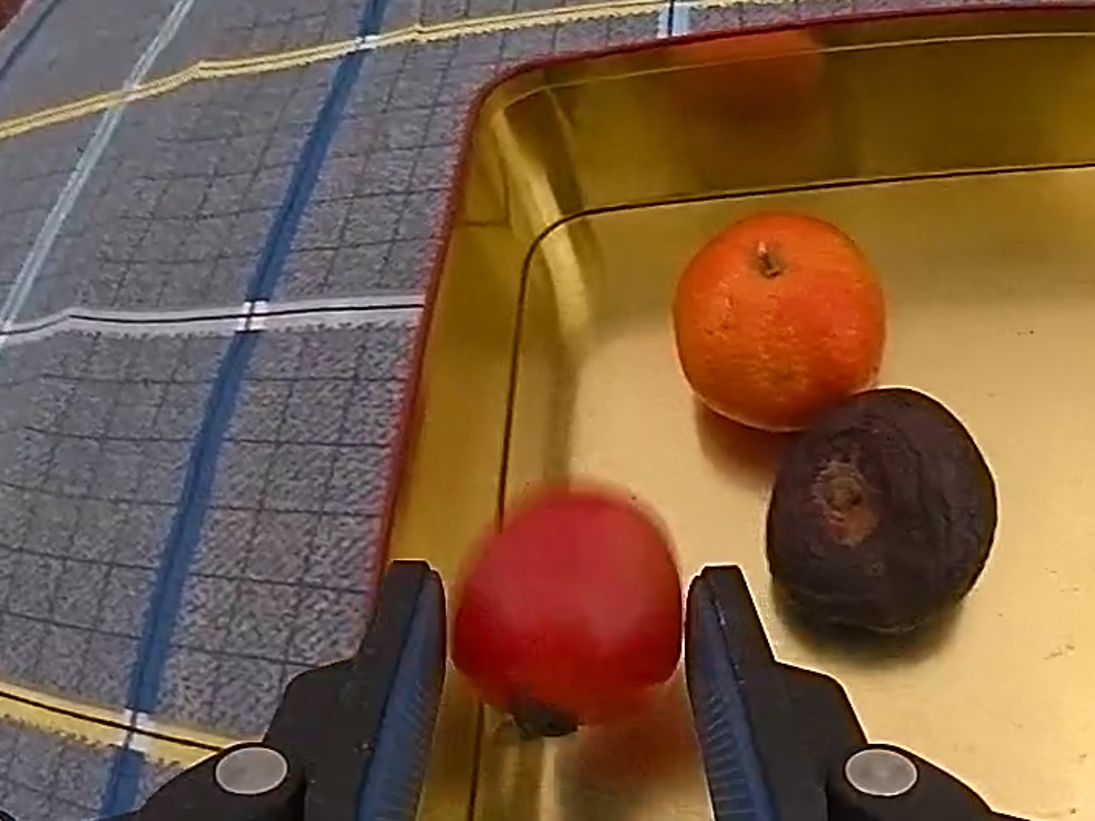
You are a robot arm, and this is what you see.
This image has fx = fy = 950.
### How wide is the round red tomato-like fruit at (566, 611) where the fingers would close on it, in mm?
~30 millimeters

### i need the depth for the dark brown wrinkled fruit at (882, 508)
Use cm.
~14.0 centimeters

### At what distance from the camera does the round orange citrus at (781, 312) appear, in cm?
~16.1 centimeters

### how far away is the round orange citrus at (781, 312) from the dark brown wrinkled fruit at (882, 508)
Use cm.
~3.9 centimeters

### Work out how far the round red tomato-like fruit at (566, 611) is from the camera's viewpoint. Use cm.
~10.6 centimeters

